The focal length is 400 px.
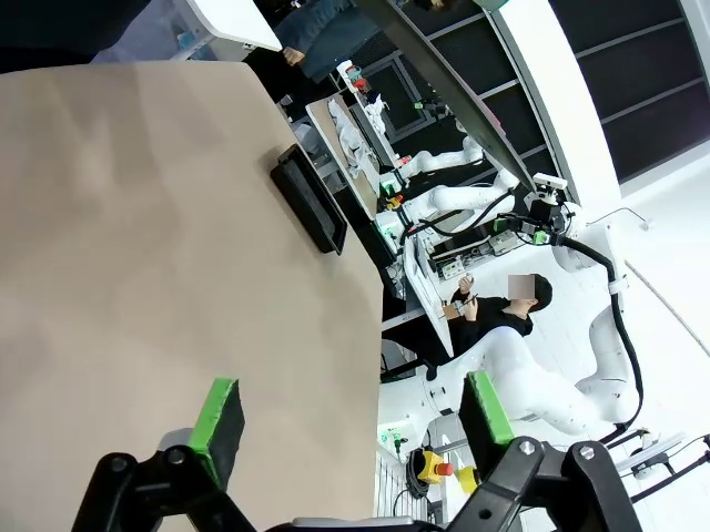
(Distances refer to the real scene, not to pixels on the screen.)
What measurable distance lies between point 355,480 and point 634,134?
18.984ft

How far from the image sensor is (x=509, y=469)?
8.8cm

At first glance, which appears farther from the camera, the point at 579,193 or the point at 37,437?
the point at 579,193

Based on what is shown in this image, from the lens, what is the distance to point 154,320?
0.285 metres

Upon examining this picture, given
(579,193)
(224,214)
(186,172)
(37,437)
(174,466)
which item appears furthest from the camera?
(579,193)

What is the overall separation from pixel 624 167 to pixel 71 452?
20.053ft

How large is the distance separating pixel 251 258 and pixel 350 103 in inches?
156.89

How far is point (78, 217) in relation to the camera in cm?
24.8

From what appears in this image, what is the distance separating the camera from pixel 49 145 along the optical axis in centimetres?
23.7

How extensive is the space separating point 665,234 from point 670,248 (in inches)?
11.87

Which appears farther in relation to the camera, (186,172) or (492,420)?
(186,172)

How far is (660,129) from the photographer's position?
4119 millimetres

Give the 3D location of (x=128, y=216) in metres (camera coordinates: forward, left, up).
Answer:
(0.299, 0.190, 0.046)

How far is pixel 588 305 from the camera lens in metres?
3.857

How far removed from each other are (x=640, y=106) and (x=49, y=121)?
5877 mm

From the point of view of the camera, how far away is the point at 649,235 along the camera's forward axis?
391.0 cm

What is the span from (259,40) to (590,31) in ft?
15.435

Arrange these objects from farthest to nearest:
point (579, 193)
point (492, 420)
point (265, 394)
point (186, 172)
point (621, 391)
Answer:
point (579, 193) → point (621, 391) → point (186, 172) → point (265, 394) → point (492, 420)

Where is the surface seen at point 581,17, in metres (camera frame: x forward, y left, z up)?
(3.548, -2.703, 3.034)

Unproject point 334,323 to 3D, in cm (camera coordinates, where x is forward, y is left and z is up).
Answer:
(59.8, 3.0, -7.6)

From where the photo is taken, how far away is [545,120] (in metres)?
4.188

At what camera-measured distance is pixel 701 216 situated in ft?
11.195

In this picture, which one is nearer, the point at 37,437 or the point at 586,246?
the point at 37,437
